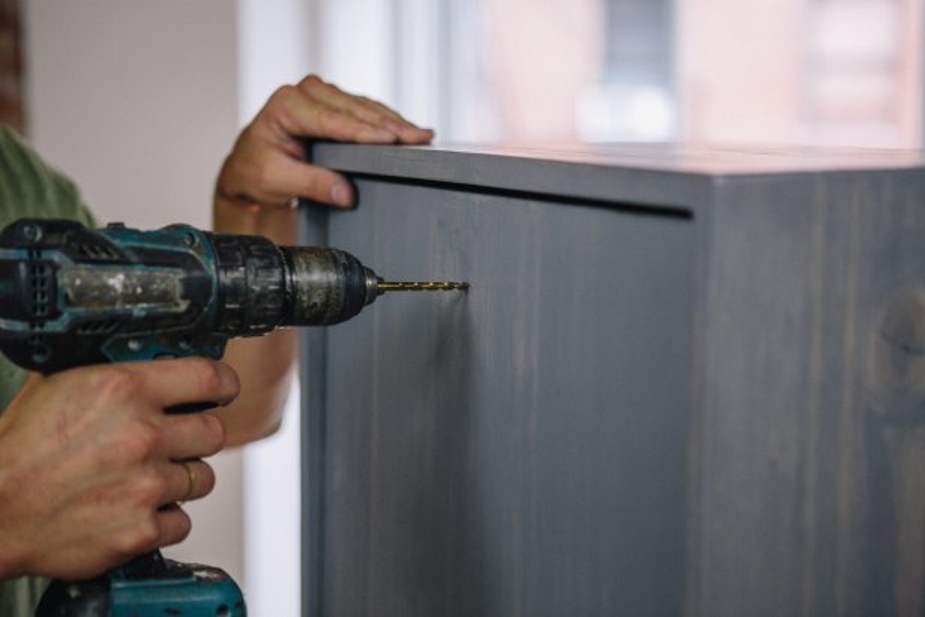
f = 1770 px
[request] For the log: distance between the spot at 464,398 and the spot at 901,496? Report lengths in centimeters. A rough figure will do.
[reply] The distance separating the spot at 464,398 and the spot at 901,496 is roughly 29 cm.
[request] What distance is there between the spot at 69,527 and the drill bit at 421,285? Report lengths in centimeters. A rough figure will do.
[reply] Going straight from the spot at 69,527 to the drill bit at 421,285 covers 30 cm.
[request] Compute the depth of the spot at 901,496 in camera coordinates. Report lengths in centimeters. A rough figure will do.
[reply] The spot at 901,496 has a depth from the camera of 103 cm.
[request] What is the distance between the camera and the spot at 464,398? Report lengths in centimeters. A rough figure will do.
[reply] Looking through the camera, the spot at 464,398 is about 116 cm away.
[request] Please report the distance between the lens and the drill bit. Report lengths in centimeters. A rough figure will do.
[reply] The camera is separated from the drill bit by 118 cm.
